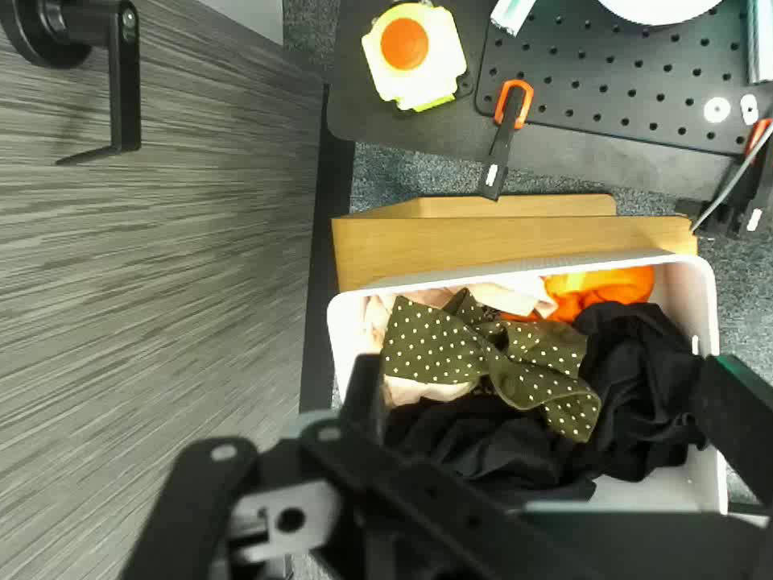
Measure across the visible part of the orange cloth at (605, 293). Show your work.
True size ≈ 10.9 cm
Opposite edges: (554, 299), (651, 289)
Apparent size = √((651 - 554)² + (299 - 289)²) = 98 px
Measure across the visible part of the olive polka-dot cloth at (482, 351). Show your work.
True size ≈ 22.2 cm
Opposite edges: (389, 319), (592, 390)
Apparent size = √((592 - 389)² + (390 - 319)²) = 215 px
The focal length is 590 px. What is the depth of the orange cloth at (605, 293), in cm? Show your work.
Depth = focal length × true size / apparent size = 590 × 10.9 / 98 = 65.6 cm
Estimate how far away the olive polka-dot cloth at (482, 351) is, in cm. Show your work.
Depth = focal length × true size / apparent size = 590 × 22.2 / 215 = 60.9 cm
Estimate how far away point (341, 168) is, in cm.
137.9
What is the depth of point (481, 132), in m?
0.573
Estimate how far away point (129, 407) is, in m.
0.678
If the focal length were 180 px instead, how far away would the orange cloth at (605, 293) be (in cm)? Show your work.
Depth = focal length × true size / apparent size = 180 × 10.9 / 98 = 20.0 cm
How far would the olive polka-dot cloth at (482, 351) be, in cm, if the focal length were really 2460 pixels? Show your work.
Depth = focal length × true size / apparent size = 2460 × 22.2 / 215 = 254.0 cm
